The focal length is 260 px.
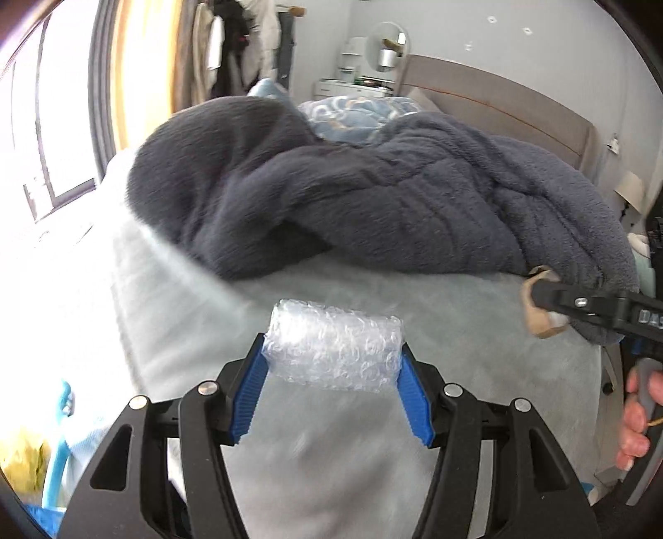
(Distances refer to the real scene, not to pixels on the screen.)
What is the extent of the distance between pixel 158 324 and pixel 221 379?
0.549 ft

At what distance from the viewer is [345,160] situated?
0.930 feet

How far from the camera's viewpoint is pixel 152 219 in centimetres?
23.7

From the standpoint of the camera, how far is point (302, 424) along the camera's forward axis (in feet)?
0.49

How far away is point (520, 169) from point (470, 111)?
60.05 inches

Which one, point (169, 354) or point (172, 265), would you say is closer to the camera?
point (169, 354)

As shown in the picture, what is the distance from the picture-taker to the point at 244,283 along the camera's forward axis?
250 millimetres

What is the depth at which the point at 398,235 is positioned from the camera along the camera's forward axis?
259mm

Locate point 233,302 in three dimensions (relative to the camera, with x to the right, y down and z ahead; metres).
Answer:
(-0.086, 0.025, 0.218)

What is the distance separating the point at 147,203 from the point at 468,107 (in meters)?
1.90

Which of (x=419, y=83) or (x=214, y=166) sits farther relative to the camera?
(x=419, y=83)

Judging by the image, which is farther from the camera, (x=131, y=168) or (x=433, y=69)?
(x=433, y=69)

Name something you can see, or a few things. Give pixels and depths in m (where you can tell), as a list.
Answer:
- pale bed cover [372,435]: 0.147 m
- blue patterned duvet [356,111]: 0.611 m
- ring [541,323]
- bulky dark grey fleece blanket [372,195]: 0.251 m

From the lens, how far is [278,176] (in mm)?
198

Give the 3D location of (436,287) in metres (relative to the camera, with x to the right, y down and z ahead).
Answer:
(0.128, 0.016, 0.286)

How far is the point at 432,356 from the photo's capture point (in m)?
0.21

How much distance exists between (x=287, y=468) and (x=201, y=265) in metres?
0.21

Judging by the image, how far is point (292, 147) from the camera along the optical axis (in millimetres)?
266
